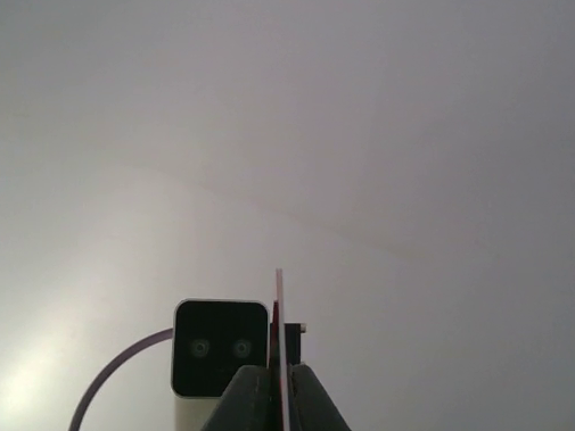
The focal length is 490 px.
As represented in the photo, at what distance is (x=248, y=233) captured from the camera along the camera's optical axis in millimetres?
631

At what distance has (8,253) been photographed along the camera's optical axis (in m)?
0.675

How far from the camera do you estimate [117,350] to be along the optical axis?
2.205 feet

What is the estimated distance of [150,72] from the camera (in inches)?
24.39

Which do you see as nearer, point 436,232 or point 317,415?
point 317,415

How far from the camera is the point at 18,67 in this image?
64.0cm

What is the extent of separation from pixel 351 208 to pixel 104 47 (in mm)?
379

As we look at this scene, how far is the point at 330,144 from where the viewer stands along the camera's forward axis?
606mm

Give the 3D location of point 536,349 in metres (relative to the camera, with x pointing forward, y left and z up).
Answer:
(0.603, -0.305, -0.164)

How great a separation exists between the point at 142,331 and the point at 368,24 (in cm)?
49.3

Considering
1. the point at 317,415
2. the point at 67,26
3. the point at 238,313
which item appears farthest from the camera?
the point at 67,26

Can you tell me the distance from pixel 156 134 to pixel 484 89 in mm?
406

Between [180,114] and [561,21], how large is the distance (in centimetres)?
46.1

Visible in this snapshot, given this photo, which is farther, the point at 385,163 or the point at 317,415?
the point at 385,163

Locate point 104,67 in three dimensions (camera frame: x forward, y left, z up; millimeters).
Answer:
(626, 239, 192)

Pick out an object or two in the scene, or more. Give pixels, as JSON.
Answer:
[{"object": "card", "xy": [279, 316]}]

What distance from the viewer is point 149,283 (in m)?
0.655

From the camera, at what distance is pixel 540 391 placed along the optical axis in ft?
1.998
